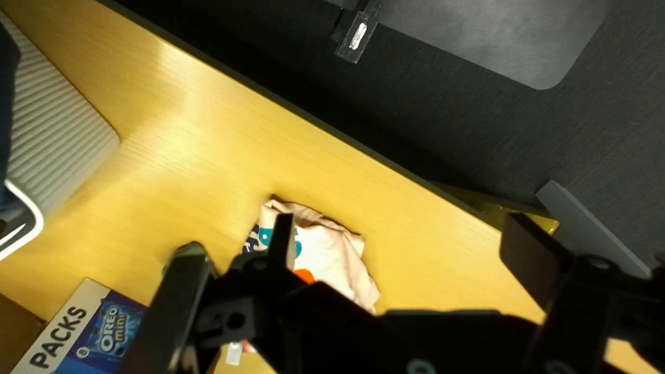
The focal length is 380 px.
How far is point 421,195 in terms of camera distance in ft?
1.594

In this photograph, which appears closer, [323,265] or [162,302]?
[162,302]

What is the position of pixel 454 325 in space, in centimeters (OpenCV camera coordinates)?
(2.9, 3.3, 9.1)

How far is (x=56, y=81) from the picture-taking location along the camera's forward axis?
15.19 inches

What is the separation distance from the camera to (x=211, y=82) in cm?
41.6

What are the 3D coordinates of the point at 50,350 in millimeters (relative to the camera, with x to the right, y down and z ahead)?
(-349, 202, 472)

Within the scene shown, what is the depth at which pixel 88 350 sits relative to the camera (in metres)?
0.498

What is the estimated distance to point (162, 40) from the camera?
39.4 cm

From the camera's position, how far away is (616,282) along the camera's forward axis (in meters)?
0.109

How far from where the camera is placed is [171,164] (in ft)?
1.539

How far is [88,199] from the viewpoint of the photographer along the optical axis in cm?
49.7

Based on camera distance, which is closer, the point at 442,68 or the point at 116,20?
the point at 116,20

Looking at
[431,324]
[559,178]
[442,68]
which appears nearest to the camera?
[431,324]

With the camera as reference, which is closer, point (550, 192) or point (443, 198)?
point (443, 198)

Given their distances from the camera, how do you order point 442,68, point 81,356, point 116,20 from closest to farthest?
point 116,20 < point 81,356 < point 442,68

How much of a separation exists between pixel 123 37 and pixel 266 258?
0.386 metres

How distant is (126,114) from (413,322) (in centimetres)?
44.7

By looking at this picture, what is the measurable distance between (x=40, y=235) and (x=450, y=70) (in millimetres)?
1021

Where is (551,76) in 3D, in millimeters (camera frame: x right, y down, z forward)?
(188, -95, 326)

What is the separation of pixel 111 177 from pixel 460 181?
3.494ft

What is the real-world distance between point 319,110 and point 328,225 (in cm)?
73.3

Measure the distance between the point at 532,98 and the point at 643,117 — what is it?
34.7 centimetres

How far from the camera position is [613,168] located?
1237 mm
